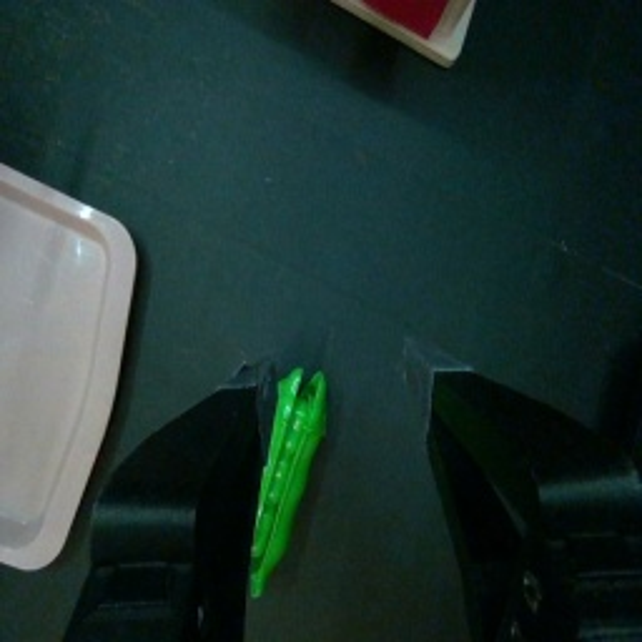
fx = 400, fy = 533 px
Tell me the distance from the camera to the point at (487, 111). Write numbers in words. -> Twenty-four centimetres
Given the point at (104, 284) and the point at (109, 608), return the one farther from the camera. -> The point at (104, 284)
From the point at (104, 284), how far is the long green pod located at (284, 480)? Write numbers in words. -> Fourteen centimetres
